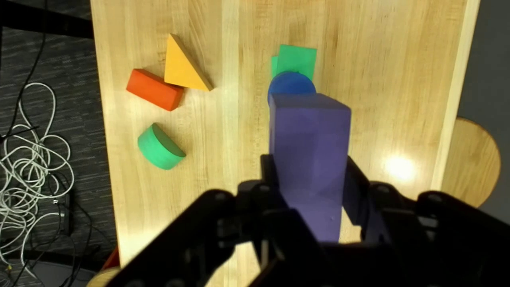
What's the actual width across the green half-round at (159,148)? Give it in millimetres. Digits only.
51
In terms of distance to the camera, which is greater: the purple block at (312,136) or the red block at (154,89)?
red block
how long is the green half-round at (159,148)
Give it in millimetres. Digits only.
77
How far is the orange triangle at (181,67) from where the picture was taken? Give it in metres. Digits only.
0.446
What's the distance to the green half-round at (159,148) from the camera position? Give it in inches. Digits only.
18.8
